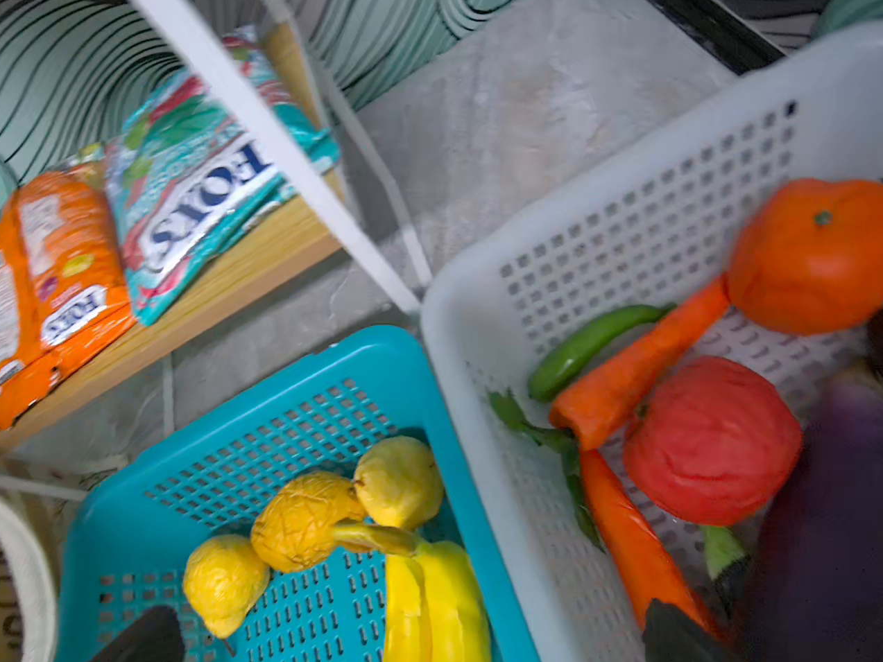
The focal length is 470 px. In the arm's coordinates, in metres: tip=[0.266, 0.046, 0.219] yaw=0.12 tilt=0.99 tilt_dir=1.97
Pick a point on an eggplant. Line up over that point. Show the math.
Eggplant: pixel (834, 530)
Going straight down, the gripper lands at: (508, 621)
Offset right in the picture ≈ 0.124 m
Offset up in the picture ≈ 0.028 m
Picture right, in the arm's axes = (cos(yaw), sin(yaw)) = (cos(0.12), sin(0.12)) = (0.993, 0.120)
Picture up, in the arm's axes = (-sin(yaw), cos(yaw)) = (-0.120, 0.993)
Move = offset right · picture right + offset up · picture up = 0.124 · (0.993, 0.120) + 0.028 · (-0.120, 0.993) = (0.120, 0.043) m
Target = tip + move = (0.266, 0.046) + (0.120, 0.043) = (0.386, 0.089) m
Length of the move = √(0.120² + 0.043²) = 0.127 m
Lined up already (within 0.02 m)? 0.127 ≥ 0.02, so no
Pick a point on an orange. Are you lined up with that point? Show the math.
Orange: pixel (818, 254)
Going straight down, the gripper lands at: (508, 621)
Offset right in the picture ≈ 0.154 m
Offset up in the picture ≈ 0.142 m
Picture right, in the arm's axes = (cos(yaw), sin(yaw)) = (cos(0.12), sin(0.12)) = (0.993, 0.120)
Picture up, in the arm's axes = (-sin(yaw), cos(yaw)) = (-0.120, 0.993)
Move = offset right · picture right + offset up · picture up = 0.154 · (0.993, 0.120) + 0.142 · (-0.120, 0.993) = (0.136, 0.159) m
Target = tip + move = (0.266, 0.046) + (0.136, 0.159) = (0.402, 0.205) m
Length of the move = √(0.136² + 0.159²) = 0.209 m
Lined up (within 0.02 m)? 0.209 ≥ 0.02, so no
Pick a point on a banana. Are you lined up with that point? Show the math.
Banana: pixel (440, 660)
Going straight down, the gripper lands at: (508, 621)
Offset right in the picture ≈ -0.053 m
Offset up in the picture ≈ -0.019 m
Picture right, in the arm's axes = (cos(yaw), sin(yaw)) = (cos(0.12), sin(0.12)) = (0.993, 0.120)
Picture up, in the arm's axes = (-sin(yaw), cos(yaw)) = (-0.120, 0.993)
Move = offset right · picture right + offset up · picture up = -0.053 · (0.993, 0.120) + (-0.019) · (-0.120, 0.993) = (-0.050, -0.025) m
Target = tip + move = (0.266, 0.046) + (-0.050, -0.025) = (0.216, 0.021) m
Length of the move = √((-0.050)² + (-0.025)²) = 0.056 m
Lined up (within 0.02 m)? 0.056 ≥ 0.02, so no
